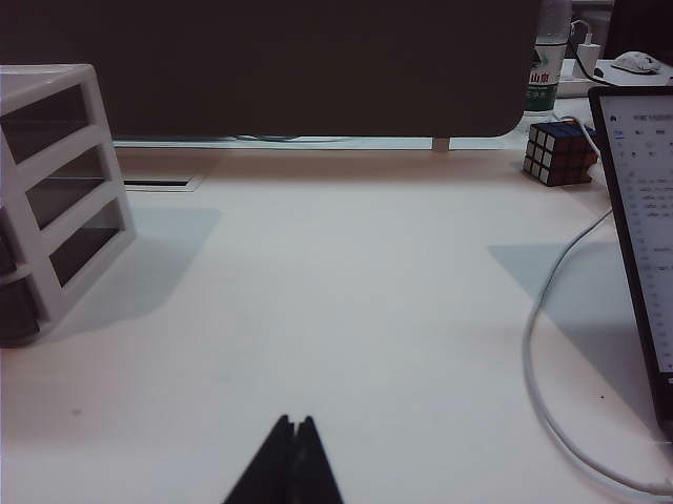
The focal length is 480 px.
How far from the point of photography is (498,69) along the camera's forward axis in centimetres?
58.6

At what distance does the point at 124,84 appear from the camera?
627 millimetres

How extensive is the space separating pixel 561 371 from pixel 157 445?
25.5 centimetres

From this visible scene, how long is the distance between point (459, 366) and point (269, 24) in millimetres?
460

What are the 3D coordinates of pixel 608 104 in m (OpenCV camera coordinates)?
(0.171, -0.094, 0.309)

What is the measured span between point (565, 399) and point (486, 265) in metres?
0.154

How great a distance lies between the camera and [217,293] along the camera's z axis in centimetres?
39.3

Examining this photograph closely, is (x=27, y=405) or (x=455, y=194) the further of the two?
(x=455, y=194)

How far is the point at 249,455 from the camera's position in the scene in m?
0.263

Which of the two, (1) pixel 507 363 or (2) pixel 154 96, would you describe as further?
(2) pixel 154 96

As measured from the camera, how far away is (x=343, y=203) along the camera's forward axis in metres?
0.545

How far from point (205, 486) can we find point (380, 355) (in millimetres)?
136

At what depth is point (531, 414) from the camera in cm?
28.8

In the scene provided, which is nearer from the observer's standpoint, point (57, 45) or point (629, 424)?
point (629, 424)

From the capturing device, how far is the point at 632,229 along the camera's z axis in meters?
0.294

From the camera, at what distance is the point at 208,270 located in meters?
0.422

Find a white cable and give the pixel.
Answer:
(528, 347)

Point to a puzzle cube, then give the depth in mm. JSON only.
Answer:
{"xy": [556, 154], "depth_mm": 552}

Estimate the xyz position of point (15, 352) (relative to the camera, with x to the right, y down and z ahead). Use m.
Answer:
(-0.227, 0.071, 0.332)

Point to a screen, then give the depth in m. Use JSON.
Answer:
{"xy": [641, 222], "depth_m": 0.294}
